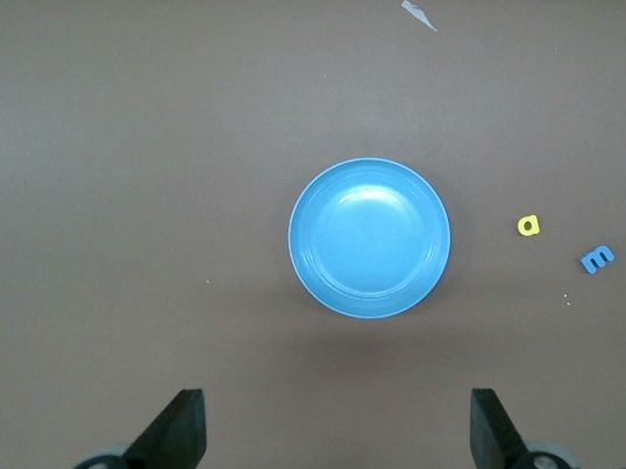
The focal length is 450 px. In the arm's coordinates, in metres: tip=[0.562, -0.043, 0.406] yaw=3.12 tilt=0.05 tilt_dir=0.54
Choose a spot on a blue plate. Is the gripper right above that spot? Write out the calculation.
Blue plate: pixel (368, 224)
Going straight down, the gripper lands at: (374, 240)
Error right in the picture ≈ -0.007 m
Error up in the picture ≈ 0.022 m
Picture right, in the arm's axes = (cos(yaw), sin(yaw)) = (cos(3.12), sin(3.12)) = (-1.000, 0.022)
Picture up, in the arm's axes = (-sin(yaw), cos(yaw)) = (-0.022, -1.000)
Move = error right × picture right + error up × picture up = -0.007 × (-1.000, 0.022) + 0.022 × (-0.022, -1.000) = (0.007, -0.022) m
Target = tip + move = (0.562, -0.043) + (0.007, -0.022) = (0.569, -0.065) m
Length of the move = √(0.007² + (-0.022)²) = 0.023 m
Lined up (within 0.02 m)? 0.023 ≥ 0.02, so no
